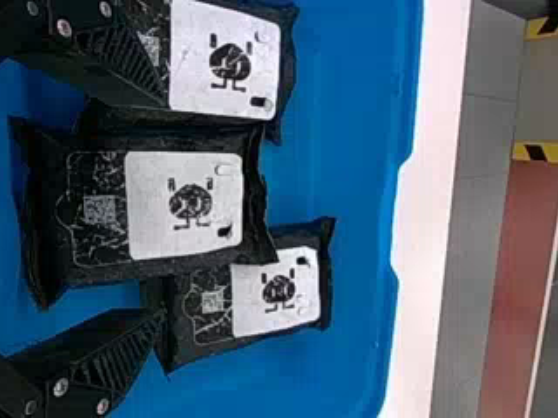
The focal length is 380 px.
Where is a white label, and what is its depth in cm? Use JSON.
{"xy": [183, 185], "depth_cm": 20.4}
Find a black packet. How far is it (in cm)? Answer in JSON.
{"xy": [143, 204], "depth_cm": 19.3}
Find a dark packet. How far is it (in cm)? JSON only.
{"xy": [227, 75], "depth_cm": 20.8}
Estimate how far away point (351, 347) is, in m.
0.288
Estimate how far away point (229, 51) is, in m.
0.205
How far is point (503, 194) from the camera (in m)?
2.126
